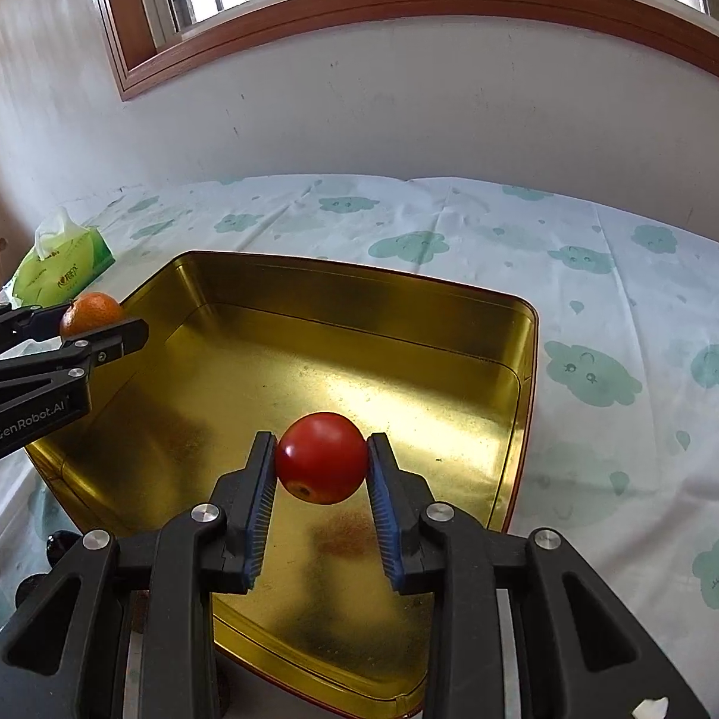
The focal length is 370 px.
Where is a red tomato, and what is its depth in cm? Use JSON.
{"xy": [322, 451], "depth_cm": 10.7}
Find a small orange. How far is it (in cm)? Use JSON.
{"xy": [94, 309], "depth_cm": 17.2}
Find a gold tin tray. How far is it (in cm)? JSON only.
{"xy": [256, 341], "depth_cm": 23.8}
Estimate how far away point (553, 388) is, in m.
0.170
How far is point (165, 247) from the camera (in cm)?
38.9
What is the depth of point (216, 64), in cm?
50.6
